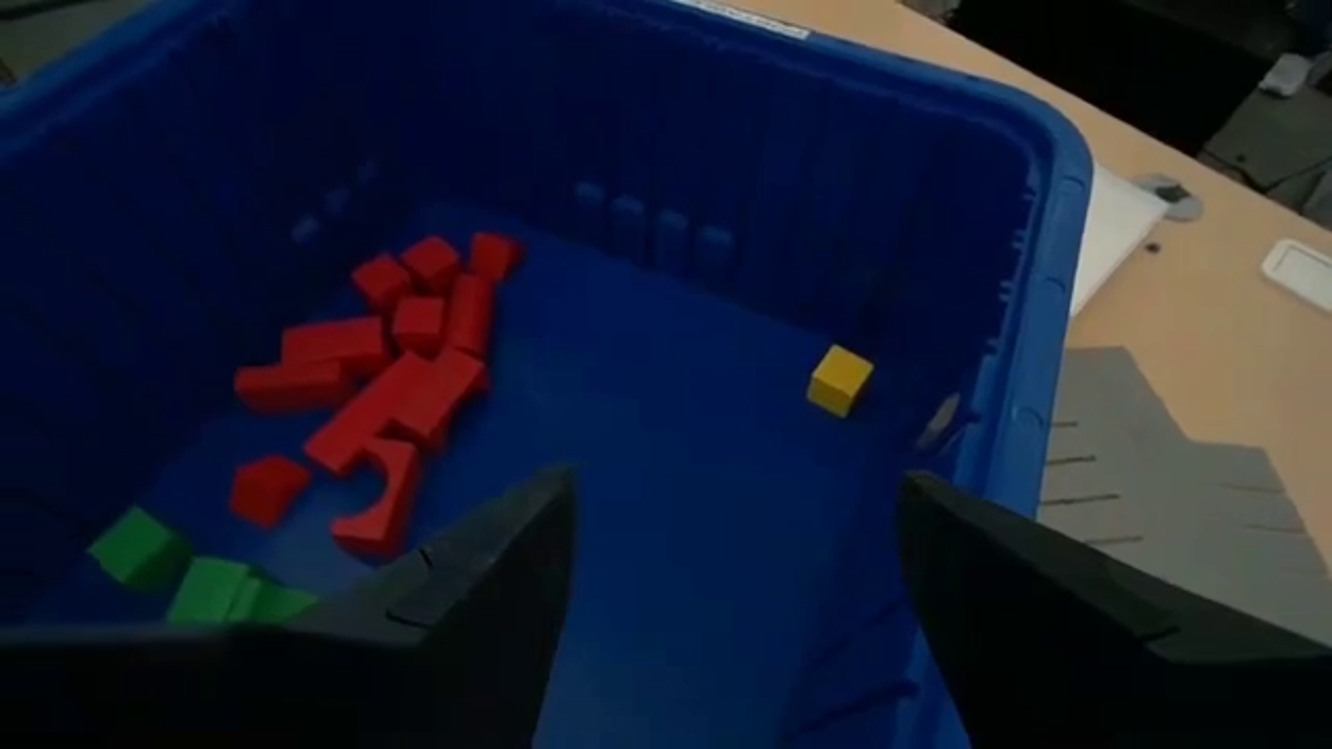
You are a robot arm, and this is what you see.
hey, in this photo is the red block seen at (271, 481) on the left or right side of the yellow block seen at (843, 371)?
A) left
B) right

A

Is the red block seen at (271, 481) too wide for gripper fingers that max out at 2 centimetres?
A) No
B) Yes

B

